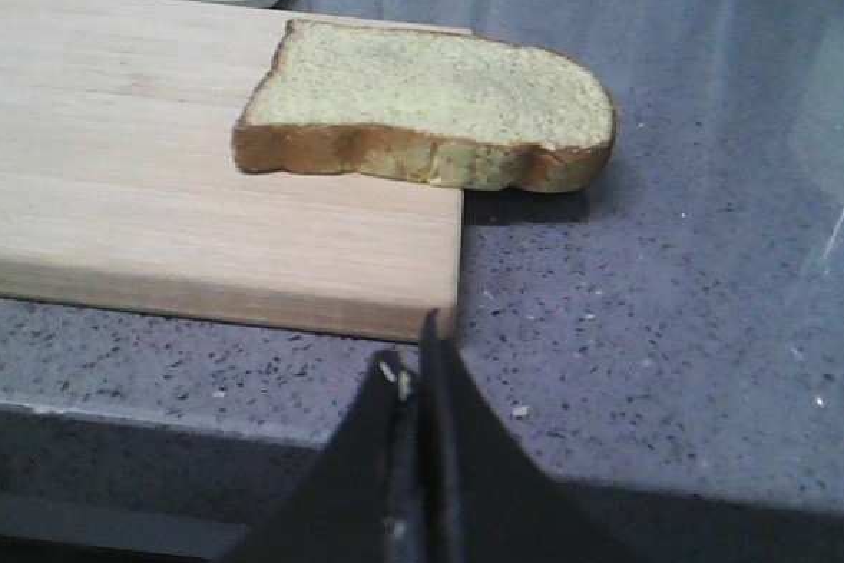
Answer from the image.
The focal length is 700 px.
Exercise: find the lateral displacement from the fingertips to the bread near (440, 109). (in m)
right: 0.010 metres
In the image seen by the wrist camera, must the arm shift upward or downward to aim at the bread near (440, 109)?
up
